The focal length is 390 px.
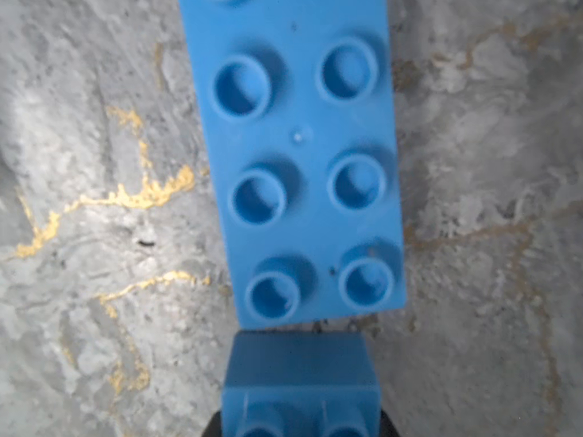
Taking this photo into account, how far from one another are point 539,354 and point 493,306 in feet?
0.060

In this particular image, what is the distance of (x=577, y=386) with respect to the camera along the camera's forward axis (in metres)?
0.097

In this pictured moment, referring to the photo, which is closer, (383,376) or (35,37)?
(35,37)

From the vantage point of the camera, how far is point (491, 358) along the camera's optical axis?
9.4 centimetres

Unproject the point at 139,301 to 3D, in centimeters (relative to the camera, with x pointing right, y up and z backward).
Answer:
(-3.5, -1.8, -8.9)

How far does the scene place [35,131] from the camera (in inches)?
3.11

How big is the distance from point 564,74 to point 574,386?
7.3cm

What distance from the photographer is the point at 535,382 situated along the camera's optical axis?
0.316 ft

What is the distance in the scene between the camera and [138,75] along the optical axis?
3.01 inches

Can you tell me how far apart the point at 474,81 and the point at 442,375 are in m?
0.065

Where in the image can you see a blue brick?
[301,383]

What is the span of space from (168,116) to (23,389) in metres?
0.072

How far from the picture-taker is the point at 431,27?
75 millimetres

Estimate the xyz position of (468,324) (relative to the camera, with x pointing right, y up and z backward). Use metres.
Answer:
(0.043, -0.024, -0.092)

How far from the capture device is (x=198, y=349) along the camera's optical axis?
0.092 meters

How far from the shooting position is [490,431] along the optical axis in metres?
0.100
